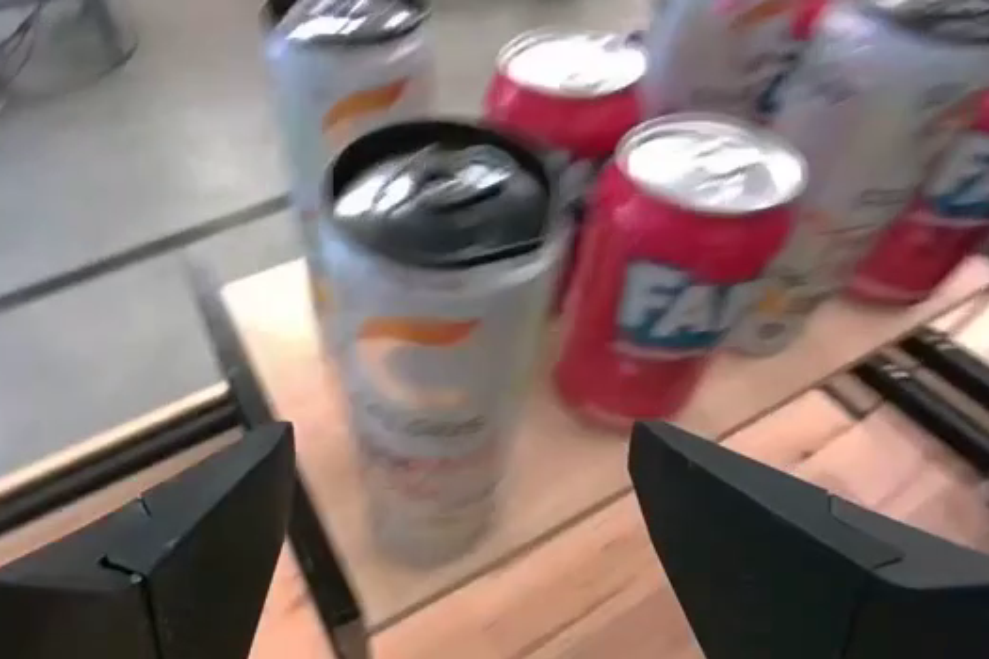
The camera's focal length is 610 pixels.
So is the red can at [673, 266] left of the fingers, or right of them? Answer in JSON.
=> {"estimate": "right"}
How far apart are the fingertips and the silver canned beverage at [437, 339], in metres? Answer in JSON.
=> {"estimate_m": 0.041}
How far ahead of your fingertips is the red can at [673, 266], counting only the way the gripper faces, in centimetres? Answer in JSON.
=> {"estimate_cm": 9.3}
